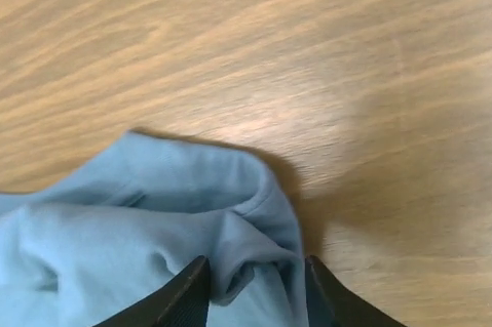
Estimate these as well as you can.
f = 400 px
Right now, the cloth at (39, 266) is 107 mm from the gripper tips.
